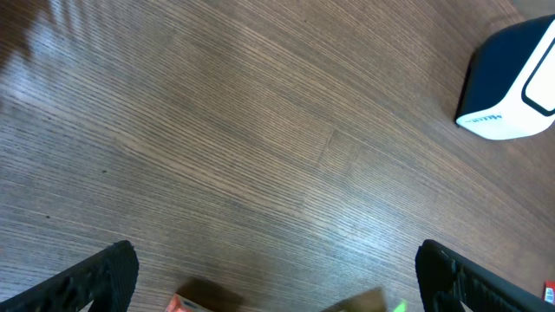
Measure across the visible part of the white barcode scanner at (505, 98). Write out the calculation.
Physical span ≈ 12.7 cm
Opposite edges: (505, 29), (505, 139)
Span in the image = 139 - 29 = 110 px
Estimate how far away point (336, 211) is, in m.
0.28
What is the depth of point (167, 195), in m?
0.22
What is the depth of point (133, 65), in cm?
20.8
